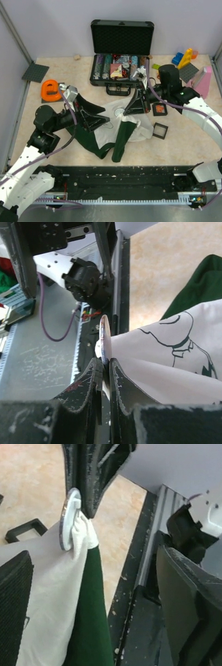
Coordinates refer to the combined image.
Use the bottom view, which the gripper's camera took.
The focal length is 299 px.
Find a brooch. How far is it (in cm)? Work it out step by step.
Location: (68, 520)
Opposite edges: (62, 549), (76, 488)
Span in the image = sqrt((76 - 62)**2 + (549 - 488)**2) = 63 px
Real span ~ 4.2 cm
Distance from the camera = focal length * real span / span in the image = 299 * 4.2 / 63 = 19.9 cm
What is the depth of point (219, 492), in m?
0.495
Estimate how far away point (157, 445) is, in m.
0.812
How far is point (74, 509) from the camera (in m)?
0.201
